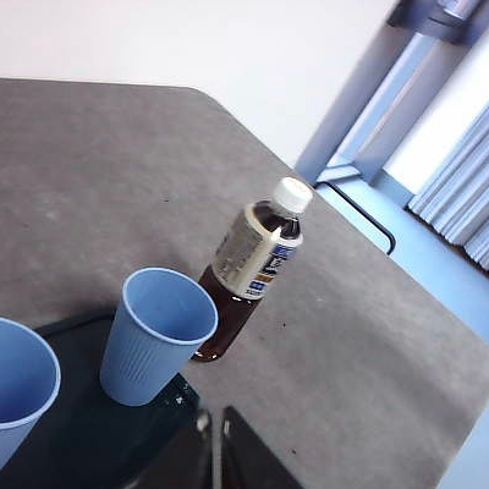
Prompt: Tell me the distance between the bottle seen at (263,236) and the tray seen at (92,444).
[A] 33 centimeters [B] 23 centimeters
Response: [B] 23 centimeters

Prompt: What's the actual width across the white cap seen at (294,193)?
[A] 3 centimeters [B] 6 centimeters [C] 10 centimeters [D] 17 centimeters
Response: [A] 3 centimeters

